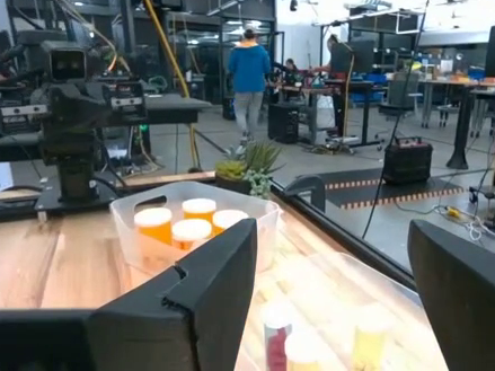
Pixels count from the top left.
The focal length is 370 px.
Prompt: Could you tell me how far to the left or right the round white cap located at [153, 217] is from the fingers?
Response: left 20.6cm

Prompt: How far ahead along the tool axis is the round white cap located at [153, 217] from the TCP?
Response: 32.9cm

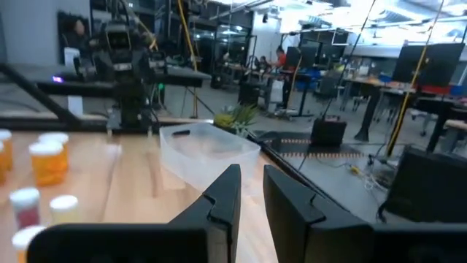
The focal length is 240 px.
Prompt: Could you tell me how far to the left or right the white cap located at [25, 234] is from the fingers?
Response: left 21.0cm

Prompt: How far ahead along the tool axis is the white cap located at [25, 234] from the TCP?
Response: 8.2cm

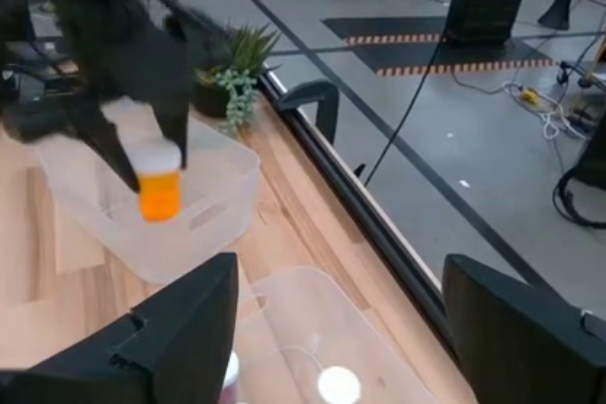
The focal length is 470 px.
Prompt: How far ahead along the tool axis is the round white cap located at [339, 382] from the TCP?
Response: 13.7cm

